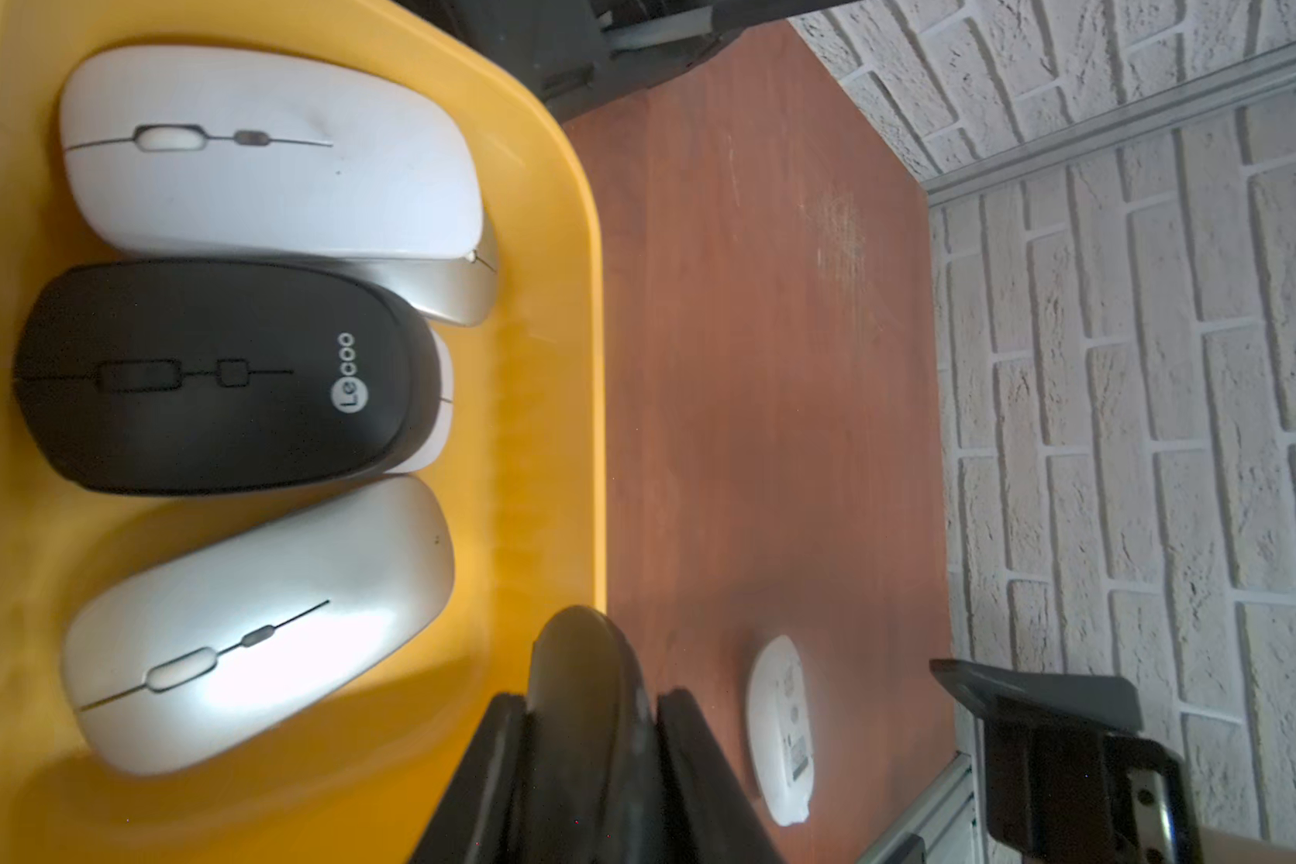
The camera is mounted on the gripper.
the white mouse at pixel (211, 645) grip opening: 53 millimetres
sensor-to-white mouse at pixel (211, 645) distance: 145 millimetres
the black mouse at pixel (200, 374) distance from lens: 127 millimetres
